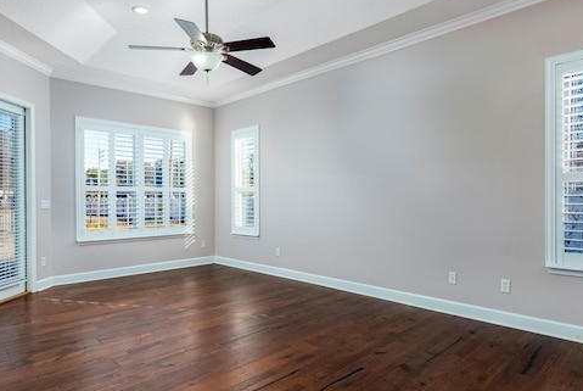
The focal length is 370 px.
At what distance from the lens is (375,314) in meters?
3.93

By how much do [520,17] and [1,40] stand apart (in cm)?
549

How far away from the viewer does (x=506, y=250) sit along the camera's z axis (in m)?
3.57

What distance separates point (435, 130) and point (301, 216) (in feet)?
7.48

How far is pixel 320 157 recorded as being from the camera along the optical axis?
207 inches

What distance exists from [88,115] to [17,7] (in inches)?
84.3

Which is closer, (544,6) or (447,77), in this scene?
(544,6)

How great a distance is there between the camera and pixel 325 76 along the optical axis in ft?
17.1

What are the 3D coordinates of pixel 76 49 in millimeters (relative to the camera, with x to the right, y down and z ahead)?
(-2616, -1767, 4514)

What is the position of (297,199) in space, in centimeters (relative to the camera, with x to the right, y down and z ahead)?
(9, 6, 559)

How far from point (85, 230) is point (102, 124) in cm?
164

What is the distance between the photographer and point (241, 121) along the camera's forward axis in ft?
21.4

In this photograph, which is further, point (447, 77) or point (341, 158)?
point (341, 158)

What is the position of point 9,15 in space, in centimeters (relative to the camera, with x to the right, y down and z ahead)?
(-276, -176, 364)

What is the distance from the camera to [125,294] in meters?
4.78

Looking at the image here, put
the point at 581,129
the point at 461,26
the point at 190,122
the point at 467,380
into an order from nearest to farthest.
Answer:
the point at 467,380 < the point at 581,129 < the point at 461,26 < the point at 190,122

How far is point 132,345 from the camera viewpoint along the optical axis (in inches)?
123

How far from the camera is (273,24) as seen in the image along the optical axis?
4063 mm

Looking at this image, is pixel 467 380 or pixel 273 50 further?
pixel 273 50

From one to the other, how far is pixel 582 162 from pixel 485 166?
0.77 metres

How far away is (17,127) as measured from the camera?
474 centimetres

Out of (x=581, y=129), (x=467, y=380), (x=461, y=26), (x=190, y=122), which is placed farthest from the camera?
(x=190, y=122)

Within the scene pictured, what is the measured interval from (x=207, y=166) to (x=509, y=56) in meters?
5.05
